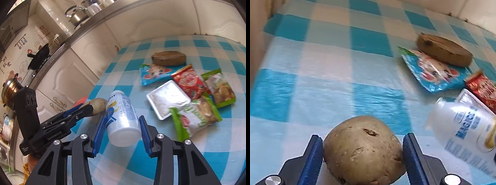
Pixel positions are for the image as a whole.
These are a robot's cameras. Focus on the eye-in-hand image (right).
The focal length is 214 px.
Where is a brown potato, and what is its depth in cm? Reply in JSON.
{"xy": [364, 154], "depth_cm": 11.0}
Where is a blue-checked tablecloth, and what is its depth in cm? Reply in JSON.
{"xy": [332, 74], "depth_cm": 21.8}
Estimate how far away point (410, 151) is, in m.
0.104
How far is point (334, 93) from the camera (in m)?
0.202
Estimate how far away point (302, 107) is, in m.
0.179
